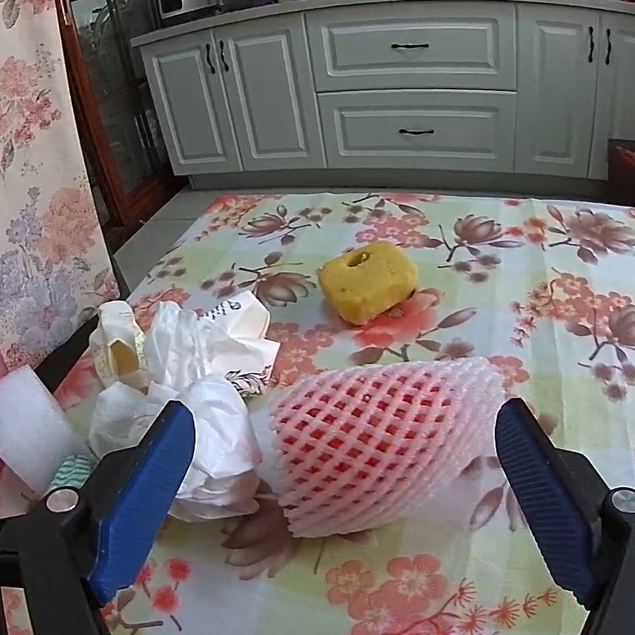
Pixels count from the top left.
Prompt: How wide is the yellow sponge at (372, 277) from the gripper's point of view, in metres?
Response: The true width of the yellow sponge at (372, 277) is 0.070 metres.

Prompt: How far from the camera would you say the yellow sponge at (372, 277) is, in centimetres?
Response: The camera is separated from the yellow sponge at (372, 277) by 34.0 centimetres.

